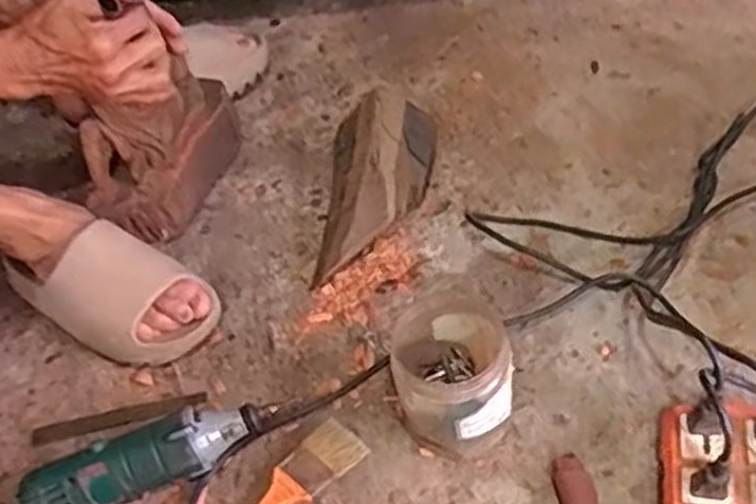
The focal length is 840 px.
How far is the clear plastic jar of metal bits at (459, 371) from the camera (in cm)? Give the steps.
Edge pixels: (451, 285), (451, 455)
Real span ~ 14.1 cm
Span in the image = 455 - 285 = 170 px
Distance from the camera = focal length * real span / span in the image = 840 * 14.1 / 170 = 69.7 cm
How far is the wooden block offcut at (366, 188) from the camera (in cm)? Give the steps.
Edge pixels: (397, 90), (313, 288)
Real span ~ 21.8 cm
Span in the image = sqrt((397 - 313)**2 + (288 - 90)**2) = 215 px
Distance from the camera = focal length * real span / span in the image = 840 * 21.8 / 215 = 85.2 cm
